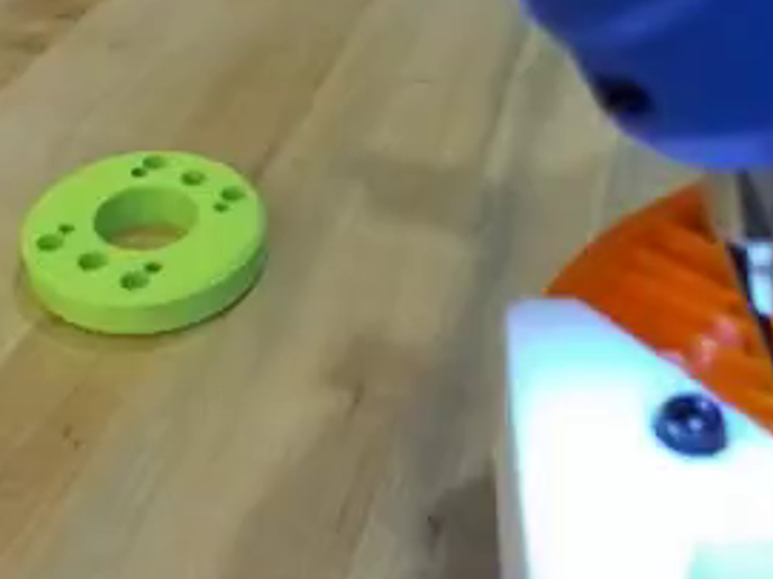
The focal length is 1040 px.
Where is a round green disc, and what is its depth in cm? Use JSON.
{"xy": [146, 229], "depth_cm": 40.9}
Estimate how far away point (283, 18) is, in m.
0.56
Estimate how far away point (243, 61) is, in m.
0.52
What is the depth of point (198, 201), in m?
0.40
